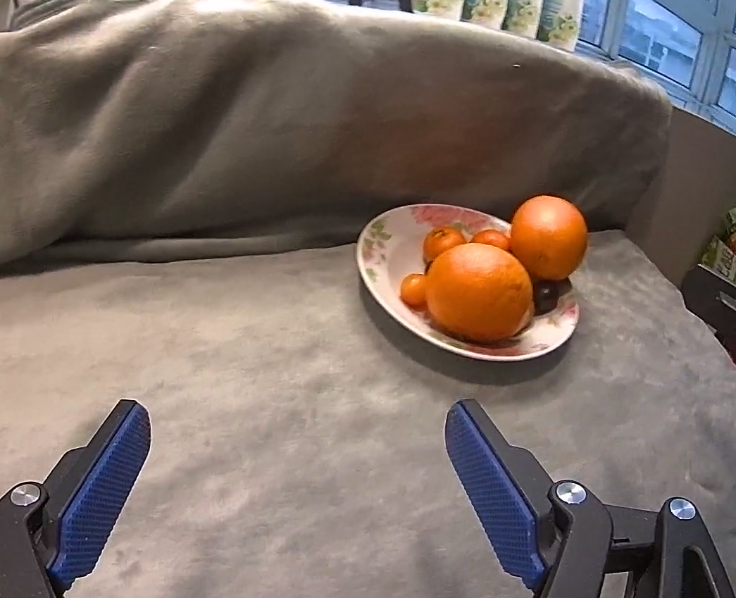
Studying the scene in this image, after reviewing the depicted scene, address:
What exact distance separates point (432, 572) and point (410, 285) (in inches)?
7.53

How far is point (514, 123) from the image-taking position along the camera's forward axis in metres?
0.348

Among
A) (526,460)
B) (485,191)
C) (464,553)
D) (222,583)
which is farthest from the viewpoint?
(485,191)

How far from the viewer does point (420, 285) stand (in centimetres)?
30.8

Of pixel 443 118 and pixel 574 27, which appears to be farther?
pixel 574 27

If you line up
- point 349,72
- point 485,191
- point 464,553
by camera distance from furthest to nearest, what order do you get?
1. point 485,191
2. point 349,72
3. point 464,553

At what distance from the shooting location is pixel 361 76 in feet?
0.904

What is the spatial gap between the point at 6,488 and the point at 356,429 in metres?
0.203

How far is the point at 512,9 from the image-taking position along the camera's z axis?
45.7 cm

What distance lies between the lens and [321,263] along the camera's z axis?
0.343 m

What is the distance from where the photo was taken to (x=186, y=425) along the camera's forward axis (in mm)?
218

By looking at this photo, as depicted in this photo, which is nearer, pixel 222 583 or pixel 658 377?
pixel 222 583

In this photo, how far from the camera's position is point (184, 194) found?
0.296 meters

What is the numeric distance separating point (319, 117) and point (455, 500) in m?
0.258

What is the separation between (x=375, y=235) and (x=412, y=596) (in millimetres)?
254

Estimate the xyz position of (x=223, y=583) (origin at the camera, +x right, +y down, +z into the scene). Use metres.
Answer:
(-0.060, 0.131, 0.158)

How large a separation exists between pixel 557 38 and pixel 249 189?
488 millimetres

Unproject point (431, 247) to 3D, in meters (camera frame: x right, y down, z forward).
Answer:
(0.051, -0.041, 0.343)

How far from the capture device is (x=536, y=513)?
74 millimetres

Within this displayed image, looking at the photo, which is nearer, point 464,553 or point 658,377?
point 464,553

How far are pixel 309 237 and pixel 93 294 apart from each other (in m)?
0.183

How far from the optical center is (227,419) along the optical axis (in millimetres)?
227

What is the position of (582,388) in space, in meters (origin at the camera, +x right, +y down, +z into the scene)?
(0.159, 0.065, 0.284)
